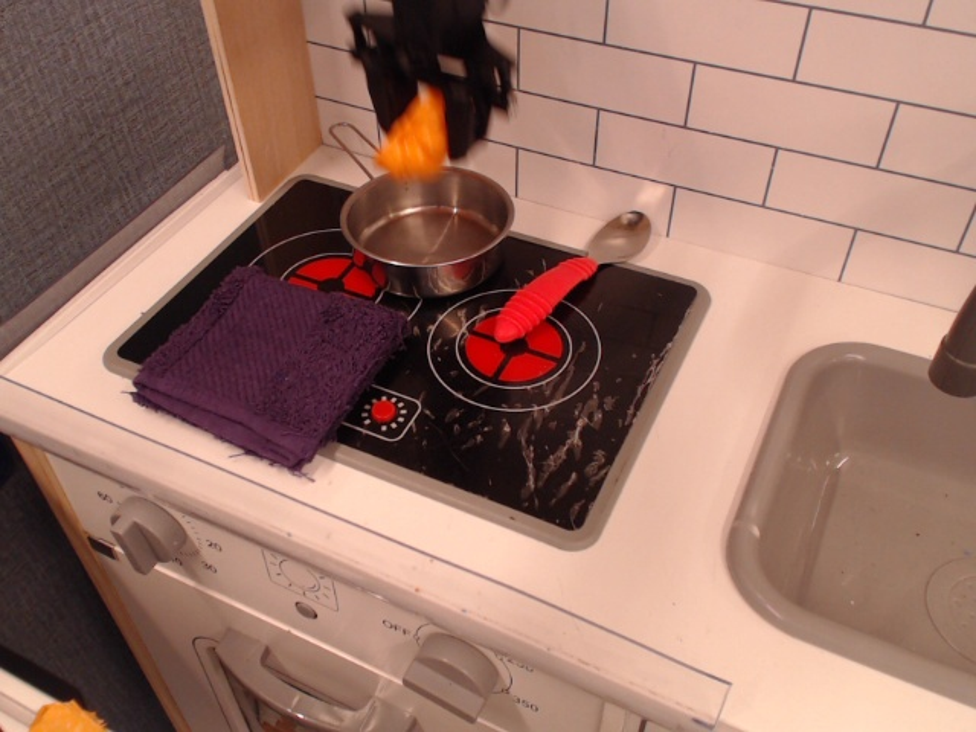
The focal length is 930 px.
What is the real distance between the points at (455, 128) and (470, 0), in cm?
6.4
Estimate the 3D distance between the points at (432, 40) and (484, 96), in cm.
3.8
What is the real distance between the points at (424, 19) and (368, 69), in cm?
5.4
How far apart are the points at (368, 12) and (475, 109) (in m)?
0.077
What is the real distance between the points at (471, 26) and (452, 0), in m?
0.023
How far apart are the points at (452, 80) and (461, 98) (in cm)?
1.5
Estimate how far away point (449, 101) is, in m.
0.478
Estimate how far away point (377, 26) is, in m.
0.481
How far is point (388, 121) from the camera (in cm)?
51.7
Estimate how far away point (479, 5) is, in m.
0.483
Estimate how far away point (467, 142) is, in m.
0.497
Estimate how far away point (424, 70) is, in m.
0.486
